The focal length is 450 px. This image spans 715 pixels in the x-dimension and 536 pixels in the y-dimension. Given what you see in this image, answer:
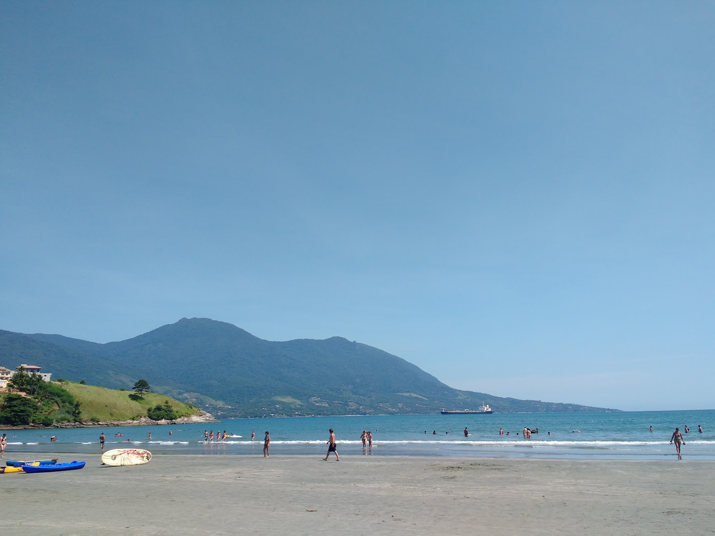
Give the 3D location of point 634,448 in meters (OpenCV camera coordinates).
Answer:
(30.12, 19.62, 49.00)

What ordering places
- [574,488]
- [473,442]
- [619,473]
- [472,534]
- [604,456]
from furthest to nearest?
[473,442] → [604,456] → [619,473] → [574,488] → [472,534]

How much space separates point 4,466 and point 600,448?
54.1 m

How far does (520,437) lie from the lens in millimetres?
76562

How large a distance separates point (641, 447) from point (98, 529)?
54.7 m

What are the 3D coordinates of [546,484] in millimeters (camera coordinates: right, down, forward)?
(9456, 10840, 22500)

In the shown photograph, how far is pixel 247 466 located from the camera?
32.5m

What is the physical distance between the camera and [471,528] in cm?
1341

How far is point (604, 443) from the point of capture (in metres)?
58.5

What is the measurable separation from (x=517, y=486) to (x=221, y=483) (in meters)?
15.0

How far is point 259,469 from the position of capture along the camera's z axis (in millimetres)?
30203

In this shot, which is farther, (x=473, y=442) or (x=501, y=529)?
(x=473, y=442)

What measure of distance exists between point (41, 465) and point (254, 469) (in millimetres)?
13564

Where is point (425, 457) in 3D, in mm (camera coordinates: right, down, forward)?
(6091, 16916, 40250)

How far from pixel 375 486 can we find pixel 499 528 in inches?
384

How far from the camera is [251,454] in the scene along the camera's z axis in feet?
149

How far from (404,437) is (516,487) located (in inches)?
2369

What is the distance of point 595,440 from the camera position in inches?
2645

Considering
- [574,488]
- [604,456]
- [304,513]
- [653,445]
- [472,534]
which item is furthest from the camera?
[653,445]

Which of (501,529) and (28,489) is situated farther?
(28,489)

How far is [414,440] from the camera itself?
231 feet

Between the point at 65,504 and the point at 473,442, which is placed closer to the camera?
the point at 65,504

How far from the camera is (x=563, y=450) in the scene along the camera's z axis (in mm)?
47969
